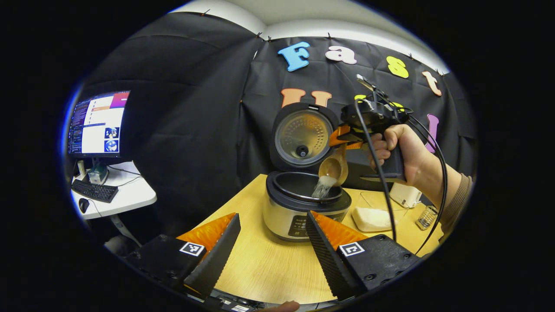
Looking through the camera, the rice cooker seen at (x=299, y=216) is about 232 millimeters away.
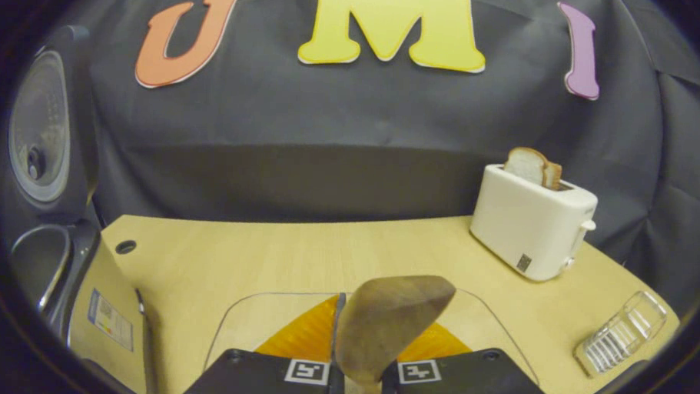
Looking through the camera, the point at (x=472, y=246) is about 416 millimeters away.
